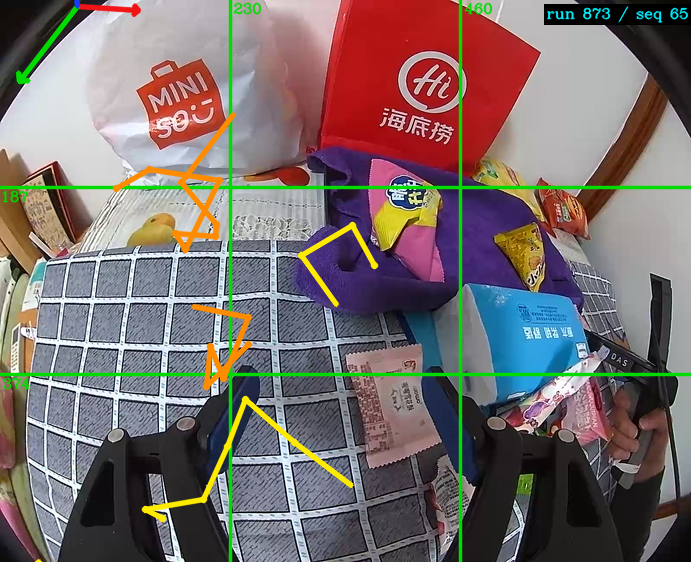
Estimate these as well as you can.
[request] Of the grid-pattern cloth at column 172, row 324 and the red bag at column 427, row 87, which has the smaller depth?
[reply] grid-pattern cloth
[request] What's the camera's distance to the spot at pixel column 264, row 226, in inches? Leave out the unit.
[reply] 9.7
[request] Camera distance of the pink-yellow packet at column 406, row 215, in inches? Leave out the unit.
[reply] 8.0
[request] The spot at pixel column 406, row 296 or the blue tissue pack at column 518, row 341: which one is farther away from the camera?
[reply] spot at pixel column 406, row 296
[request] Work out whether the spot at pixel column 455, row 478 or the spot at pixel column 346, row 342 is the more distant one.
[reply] spot at pixel column 346, row 342
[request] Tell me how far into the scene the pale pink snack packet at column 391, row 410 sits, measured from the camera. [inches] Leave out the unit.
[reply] 6.2
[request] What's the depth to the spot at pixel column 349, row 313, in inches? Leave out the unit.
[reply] 7.9
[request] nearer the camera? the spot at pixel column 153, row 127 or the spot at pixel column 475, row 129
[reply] spot at pixel column 153, row 127
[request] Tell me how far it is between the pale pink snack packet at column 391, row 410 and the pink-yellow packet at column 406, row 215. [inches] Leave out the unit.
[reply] 5.8
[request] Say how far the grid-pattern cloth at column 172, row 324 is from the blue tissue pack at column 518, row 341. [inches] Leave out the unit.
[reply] 9.8
